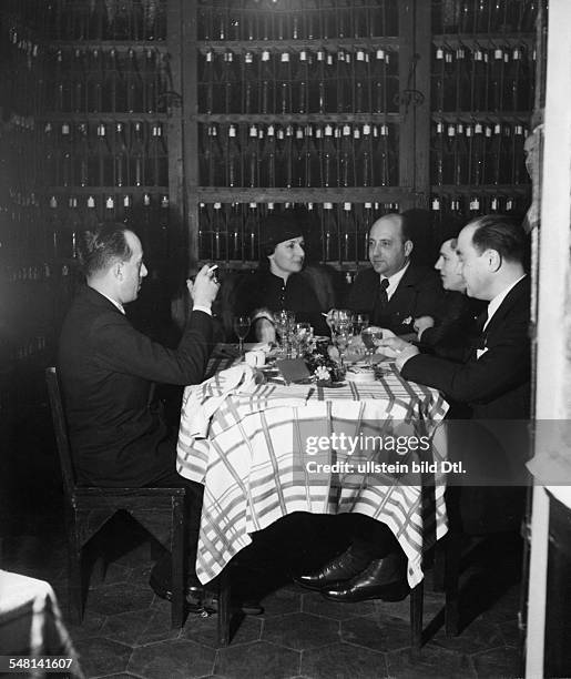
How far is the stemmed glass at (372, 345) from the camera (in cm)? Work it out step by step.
Edge pixels: (372, 327), (371, 363)
Actual size ≈ 14.9 cm
Size in pixels = √((372 − 371)² + (363 − 327)²) = 36 px
Focal length ≈ 790 px
Depth = focal length × actual size / size in pixels = 790 × 14.9 / 36 = 327.0 cm
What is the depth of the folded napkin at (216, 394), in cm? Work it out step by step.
Edge pixels: (246, 362), (180, 429)
Actual size ≈ 31.8 cm
Size in pixels = √((246 − 180)² + (429 − 362)²) = 94 px
Depth = focal length × actual size / size in pixels = 790 × 31.8 / 94 = 267.3 cm
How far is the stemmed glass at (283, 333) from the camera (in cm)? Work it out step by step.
Edge pixels: (283, 309), (287, 356)
Actual size ≈ 20.8 cm
Size in pixels = √((287 − 283)² + (356 − 309)²) = 47 px
Depth = focal length × actual size / size in pixels = 790 × 20.8 / 47 = 349.6 cm
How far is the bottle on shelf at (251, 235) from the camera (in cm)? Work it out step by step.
Edge pixels: (252, 204), (251, 260)
Actual size ≈ 38.1 cm
Size in pixels = √((252 − 251)² + (260 − 204)²) = 56 px
Depth = focal length × actual size / size in pixels = 790 × 38.1 / 56 = 537.5 cm
